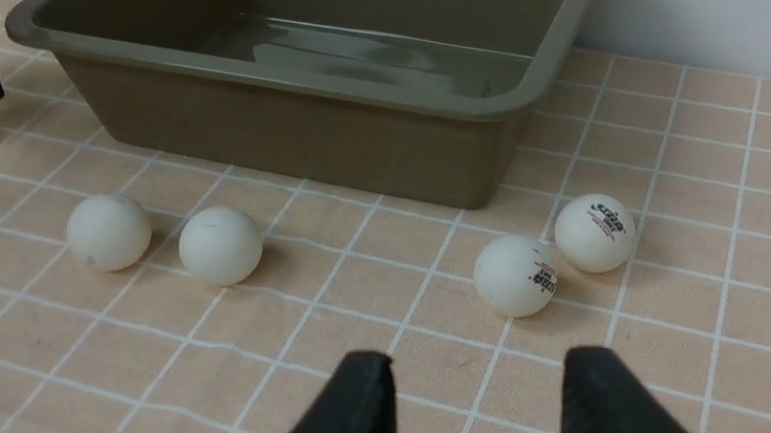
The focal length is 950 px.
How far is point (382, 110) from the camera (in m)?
0.479
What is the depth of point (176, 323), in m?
0.468
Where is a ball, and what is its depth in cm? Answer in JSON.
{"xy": [515, 261], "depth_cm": 44.4}
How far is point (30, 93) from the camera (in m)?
0.643
